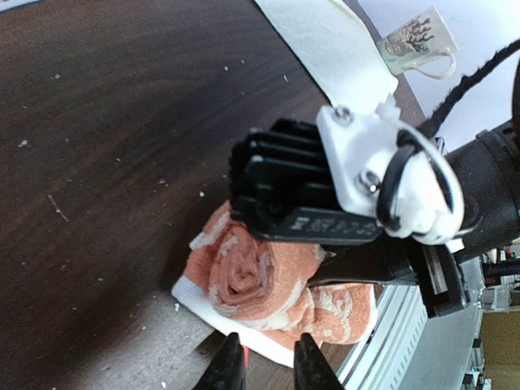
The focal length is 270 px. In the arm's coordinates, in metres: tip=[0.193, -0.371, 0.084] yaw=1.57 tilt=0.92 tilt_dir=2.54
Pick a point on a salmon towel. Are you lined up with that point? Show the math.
Salmon towel: pixel (242, 283)
Going straight down, the gripper lands at: (193, 318)
Offset right in the image ~ 0.005 m
Offset up in the image ~ 0.023 m
Image right, in the arm's axes = (cos(yaw), sin(yaw)) = (cos(1.57), sin(1.57)) = (0.001, 1.000)
Image up, in the arm's axes = (-sin(yaw), cos(yaw)) = (-1.000, 0.001)
Move = offset right * image right + offset up * image up = 0.005 * (0.001, 1.000) + 0.023 * (-1.000, 0.001) = (-0.023, 0.005) m
Target = tip + move = (0.193, -0.371) + (-0.023, 0.005) = (0.170, -0.366) m
Distance to move = sqrt((-0.023)**2 + 0.005**2) = 0.024 m
Lined up (within 0.02 m)? 0.024 >= 0.02, so no
